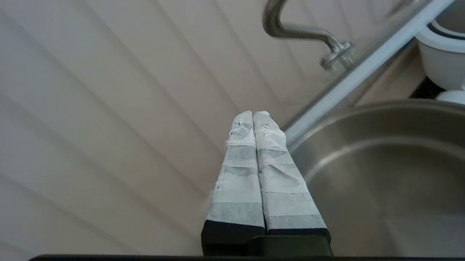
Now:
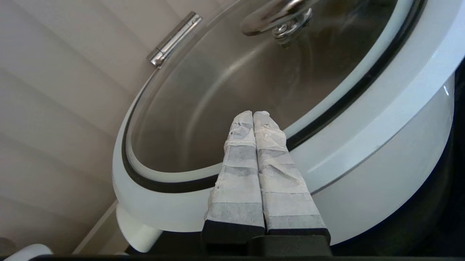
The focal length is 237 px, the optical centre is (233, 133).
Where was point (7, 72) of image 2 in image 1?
[166, 159]
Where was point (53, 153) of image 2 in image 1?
[176, 219]
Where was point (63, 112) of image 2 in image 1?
[191, 187]
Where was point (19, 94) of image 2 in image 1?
[168, 175]
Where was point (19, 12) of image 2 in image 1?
[185, 118]
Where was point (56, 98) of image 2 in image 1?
[190, 177]
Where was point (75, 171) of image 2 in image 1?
[187, 234]
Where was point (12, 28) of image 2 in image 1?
[178, 129]
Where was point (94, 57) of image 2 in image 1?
[221, 146]
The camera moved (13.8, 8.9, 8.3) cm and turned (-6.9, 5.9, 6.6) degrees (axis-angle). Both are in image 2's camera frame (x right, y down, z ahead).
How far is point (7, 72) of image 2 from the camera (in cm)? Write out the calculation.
In image 1: (166, 159)
Lens distortion: small
With the camera's turn undone = (166, 159) rotated by (6.9, -5.9, -6.6) degrees = (141, 140)
Parallax in x = 141 - 7 = 134 px
Pixels from centre = 141 - 233 = -92 px
Depth = (focal length × move right - pixels from centre × move ahead) / parallax = (237 × 13.8 - (-92) × 8.3) / 134 = (3270.6 - (-763.6)) / 134 = 4034.2 / 134 = 30.1 cm
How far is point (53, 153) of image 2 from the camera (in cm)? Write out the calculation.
In image 1: (176, 219)
Lens distortion: small
With the camera's turn undone = (176, 219) rotated by (6.9, -5.9, -6.6) degrees = (161, 197)
Parallax in x = 161 - 53 = 108 px
Pixels from centre = 161 - 233 = -72 px
Depth = (focal length × move right - pixels from centre × move ahead) / parallax = (237 × 13.8 - (-72) × 8.3) / 108 = (3270.6 - (-597.6)) / 108 = 3868.2 / 108 = 35.8 cm
